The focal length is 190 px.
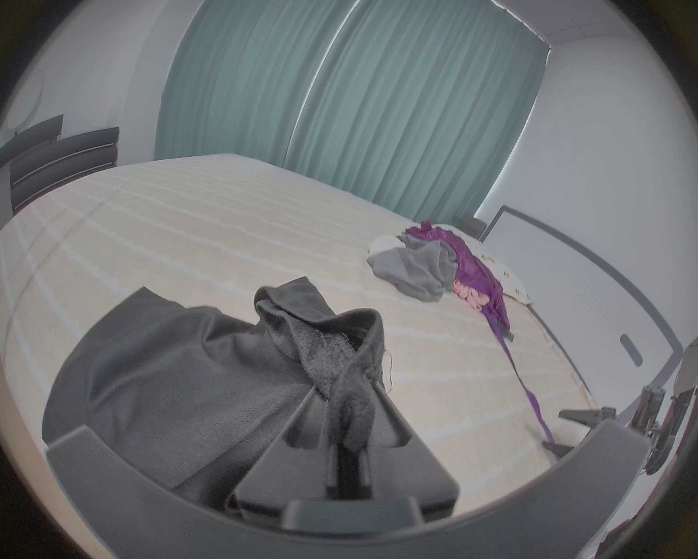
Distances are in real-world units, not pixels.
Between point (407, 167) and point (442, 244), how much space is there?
1230 mm

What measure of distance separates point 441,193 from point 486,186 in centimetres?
45.4

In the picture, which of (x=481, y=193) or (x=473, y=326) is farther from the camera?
(x=481, y=193)

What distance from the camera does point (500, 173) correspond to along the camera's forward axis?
1224 millimetres

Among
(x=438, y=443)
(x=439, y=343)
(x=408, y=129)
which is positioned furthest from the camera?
(x=408, y=129)

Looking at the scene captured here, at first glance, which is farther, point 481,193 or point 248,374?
point 481,193

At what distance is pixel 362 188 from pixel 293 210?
42.86 inches

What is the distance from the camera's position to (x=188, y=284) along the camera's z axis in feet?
0.64

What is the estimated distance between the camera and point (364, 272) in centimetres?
38.5

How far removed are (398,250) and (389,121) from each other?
1.32m

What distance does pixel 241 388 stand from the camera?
0.12 meters

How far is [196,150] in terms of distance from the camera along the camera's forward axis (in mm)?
1250

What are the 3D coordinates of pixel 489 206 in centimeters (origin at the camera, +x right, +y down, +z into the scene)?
(118.2, -61.6, 129.4)

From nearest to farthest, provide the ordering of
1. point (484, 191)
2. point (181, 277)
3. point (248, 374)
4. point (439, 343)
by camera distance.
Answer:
point (248, 374), point (181, 277), point (439, 343), point (484, 191)

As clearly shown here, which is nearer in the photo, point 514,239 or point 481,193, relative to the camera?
point 514,239

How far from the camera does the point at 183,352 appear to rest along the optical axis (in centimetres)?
12.8

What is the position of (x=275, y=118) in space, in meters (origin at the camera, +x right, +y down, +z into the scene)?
(-0.576, -1.261, 1.136)

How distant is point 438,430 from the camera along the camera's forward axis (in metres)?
0.17

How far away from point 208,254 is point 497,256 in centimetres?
146.2

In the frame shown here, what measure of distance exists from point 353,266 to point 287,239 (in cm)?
14.8

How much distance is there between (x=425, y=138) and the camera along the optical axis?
1.16 metres

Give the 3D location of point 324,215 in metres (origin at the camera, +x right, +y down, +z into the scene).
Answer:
(-0.077, -0.203, 0.581)

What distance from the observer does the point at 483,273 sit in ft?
1.59
